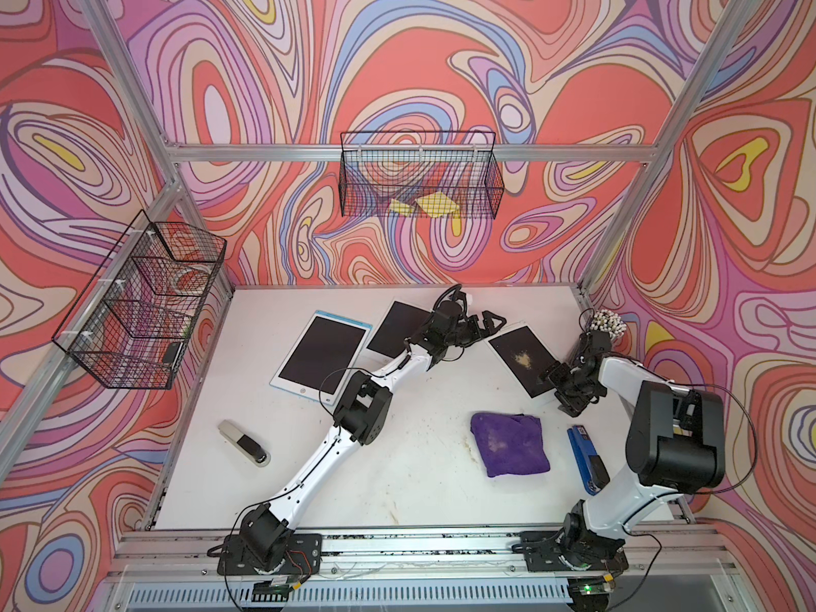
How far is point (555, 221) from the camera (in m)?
1.097
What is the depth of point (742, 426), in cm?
71.1
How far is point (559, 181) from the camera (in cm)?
100.5
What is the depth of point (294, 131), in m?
0.899
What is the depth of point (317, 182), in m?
0.996
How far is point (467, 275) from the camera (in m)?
1.240
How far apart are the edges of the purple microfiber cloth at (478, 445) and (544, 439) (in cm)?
15.1
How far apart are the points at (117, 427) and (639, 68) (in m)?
1.337
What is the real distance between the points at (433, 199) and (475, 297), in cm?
39.7
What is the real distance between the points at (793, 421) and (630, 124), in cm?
69.9
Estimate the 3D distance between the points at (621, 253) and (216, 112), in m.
1.128
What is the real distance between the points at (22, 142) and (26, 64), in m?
0.126
